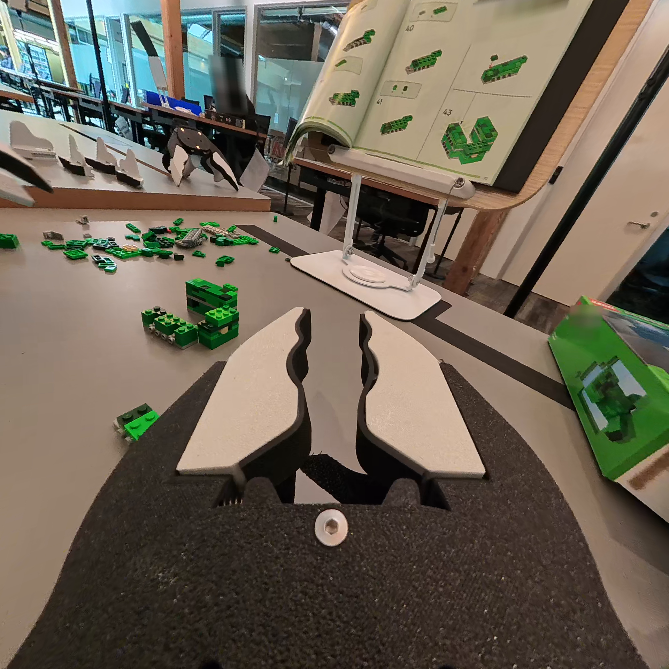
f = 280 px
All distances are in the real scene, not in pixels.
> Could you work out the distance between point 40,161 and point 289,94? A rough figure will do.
544 cm
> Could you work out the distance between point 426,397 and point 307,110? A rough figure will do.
41 cm
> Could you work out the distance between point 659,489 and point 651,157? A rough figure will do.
370 cm
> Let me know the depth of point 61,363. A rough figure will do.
20 cm
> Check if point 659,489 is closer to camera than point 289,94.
yes
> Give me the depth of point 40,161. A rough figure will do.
53 cm
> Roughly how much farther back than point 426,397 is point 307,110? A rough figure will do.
27 cm
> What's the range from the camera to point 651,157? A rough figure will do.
240 cm
